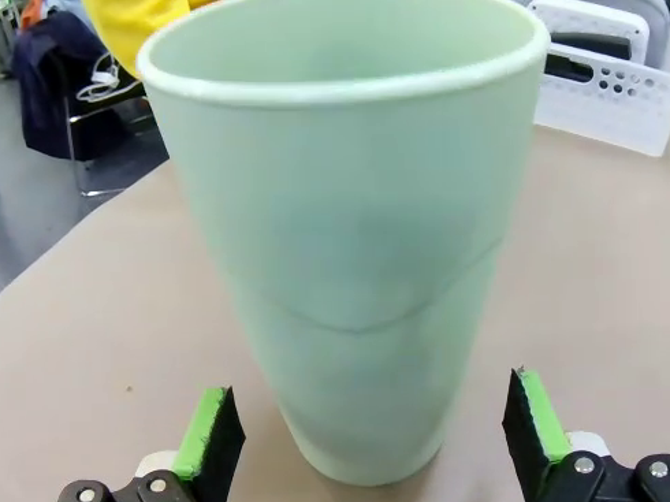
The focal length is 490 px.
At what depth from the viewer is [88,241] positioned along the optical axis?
0.316 m

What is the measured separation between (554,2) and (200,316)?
46.2 centimetres

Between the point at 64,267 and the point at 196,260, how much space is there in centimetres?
9.7

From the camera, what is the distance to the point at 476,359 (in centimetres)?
22.0

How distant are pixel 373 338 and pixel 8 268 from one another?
2.036 m

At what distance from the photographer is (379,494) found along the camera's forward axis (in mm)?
177

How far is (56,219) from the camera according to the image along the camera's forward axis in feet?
6.158

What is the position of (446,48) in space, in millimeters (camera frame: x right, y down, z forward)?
(31, -57, 128)

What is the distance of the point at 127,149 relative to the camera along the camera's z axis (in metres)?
2.218

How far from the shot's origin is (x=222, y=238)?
3.92 inches

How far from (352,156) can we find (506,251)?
0.222m

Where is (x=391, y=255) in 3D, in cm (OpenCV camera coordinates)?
(1.0, 0.1, 8.8)

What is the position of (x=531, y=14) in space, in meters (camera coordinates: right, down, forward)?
(0.044, -0.054, 0.097)

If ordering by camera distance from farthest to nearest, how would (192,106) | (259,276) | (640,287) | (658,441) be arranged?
(640,287) > (658,441) > (259,276) > (192,106)

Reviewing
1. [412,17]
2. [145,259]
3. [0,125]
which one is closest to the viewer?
[412,17]

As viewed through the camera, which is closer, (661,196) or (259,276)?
(259,276)

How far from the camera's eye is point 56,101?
5.766ft

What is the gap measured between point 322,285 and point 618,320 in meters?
0.202

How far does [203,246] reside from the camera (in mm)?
300

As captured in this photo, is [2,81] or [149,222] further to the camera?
[2,81]

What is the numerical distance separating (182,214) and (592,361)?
26.8 centimetres

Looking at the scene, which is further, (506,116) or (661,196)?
(661,196)

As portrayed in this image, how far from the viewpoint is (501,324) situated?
0.234 m
